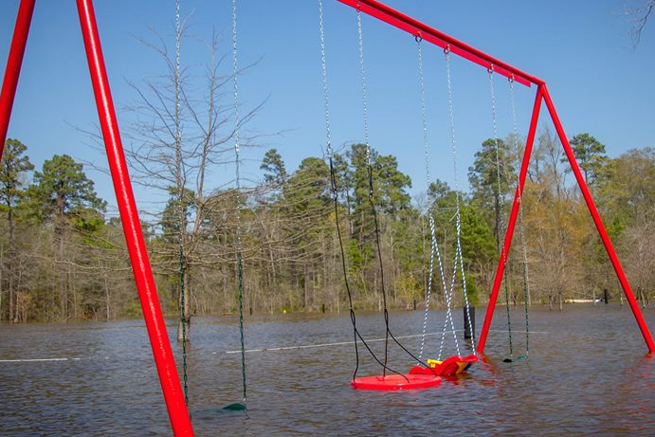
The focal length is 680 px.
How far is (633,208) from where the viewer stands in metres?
65.6

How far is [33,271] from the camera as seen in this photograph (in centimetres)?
5251

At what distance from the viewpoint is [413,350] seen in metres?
16.7

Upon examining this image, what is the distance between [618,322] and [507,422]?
18.6 metres

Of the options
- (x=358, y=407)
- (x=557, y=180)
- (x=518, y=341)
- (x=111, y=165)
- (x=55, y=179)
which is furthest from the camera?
(x=55, y=179)

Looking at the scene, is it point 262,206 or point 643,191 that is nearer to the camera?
point 262,206

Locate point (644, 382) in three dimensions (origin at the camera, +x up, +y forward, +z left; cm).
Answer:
(-217, 898, -419)

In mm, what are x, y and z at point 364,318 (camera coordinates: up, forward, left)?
(-5395, 36948, -2002)

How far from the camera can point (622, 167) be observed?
6765 cm

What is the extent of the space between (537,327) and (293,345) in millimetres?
8849

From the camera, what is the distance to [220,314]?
53389 mm

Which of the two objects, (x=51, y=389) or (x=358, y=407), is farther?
(x=51, y=389)

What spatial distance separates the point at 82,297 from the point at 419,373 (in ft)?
167

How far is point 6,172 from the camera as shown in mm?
54906

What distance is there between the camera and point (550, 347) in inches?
591

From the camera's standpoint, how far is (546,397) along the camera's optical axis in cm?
814

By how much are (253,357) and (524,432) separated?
9.88 m

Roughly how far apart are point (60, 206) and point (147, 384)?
5339 cm

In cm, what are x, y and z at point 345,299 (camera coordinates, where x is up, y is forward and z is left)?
(-647, 5528, -147)

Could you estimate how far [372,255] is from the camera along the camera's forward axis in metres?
57.6

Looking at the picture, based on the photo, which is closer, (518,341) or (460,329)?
(518,341)

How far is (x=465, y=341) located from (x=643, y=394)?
10603 millimetres

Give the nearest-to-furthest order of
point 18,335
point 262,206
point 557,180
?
point 262,206
point 18,335
point 557,180
